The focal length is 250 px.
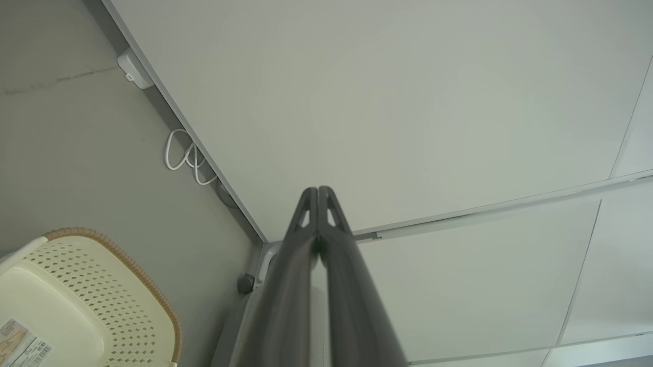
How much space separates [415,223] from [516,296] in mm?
720

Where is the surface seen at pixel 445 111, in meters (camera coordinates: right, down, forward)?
(0.311, -0.169, 0.652)

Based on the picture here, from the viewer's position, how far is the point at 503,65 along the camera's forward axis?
0.58 m

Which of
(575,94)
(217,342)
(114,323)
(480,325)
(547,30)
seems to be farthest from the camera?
(480,325)

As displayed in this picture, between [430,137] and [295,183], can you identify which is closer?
[430,137]

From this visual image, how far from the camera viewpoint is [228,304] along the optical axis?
2.573ft

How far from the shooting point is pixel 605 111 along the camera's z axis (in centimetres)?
62.3

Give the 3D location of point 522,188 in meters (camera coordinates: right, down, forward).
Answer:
(0.621, 0.043, 0.779)

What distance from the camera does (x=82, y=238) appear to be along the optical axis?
329mm

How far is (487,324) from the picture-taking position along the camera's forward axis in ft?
4.19

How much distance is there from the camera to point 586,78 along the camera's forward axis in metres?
0.58

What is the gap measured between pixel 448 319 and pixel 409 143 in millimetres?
1069

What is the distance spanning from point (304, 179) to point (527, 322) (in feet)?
4.63

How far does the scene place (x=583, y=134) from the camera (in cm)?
66.2

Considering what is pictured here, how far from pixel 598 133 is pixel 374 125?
627 mm

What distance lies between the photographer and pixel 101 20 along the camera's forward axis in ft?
1.92

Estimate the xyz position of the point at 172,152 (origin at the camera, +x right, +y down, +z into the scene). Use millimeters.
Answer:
(-448, -68, 718)

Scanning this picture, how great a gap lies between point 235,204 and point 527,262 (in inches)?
46.28

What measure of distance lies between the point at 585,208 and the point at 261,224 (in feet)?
3.68

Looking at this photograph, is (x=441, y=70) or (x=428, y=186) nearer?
(x=441, y=70)

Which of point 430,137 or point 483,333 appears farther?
point 483,333

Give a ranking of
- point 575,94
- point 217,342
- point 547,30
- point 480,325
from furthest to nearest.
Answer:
point 480,325 > point 217,342 > point 575,94 > point 547,30

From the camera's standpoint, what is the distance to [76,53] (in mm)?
510
